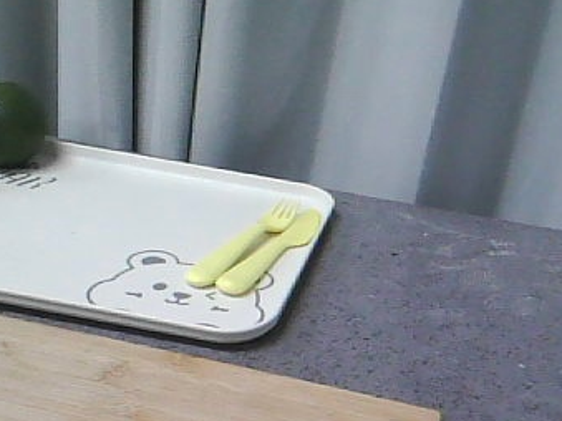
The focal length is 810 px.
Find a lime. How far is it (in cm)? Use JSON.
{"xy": [2, 121], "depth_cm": 66.5}
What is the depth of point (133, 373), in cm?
42.9
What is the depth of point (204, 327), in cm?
48.9
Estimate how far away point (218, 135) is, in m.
0.77
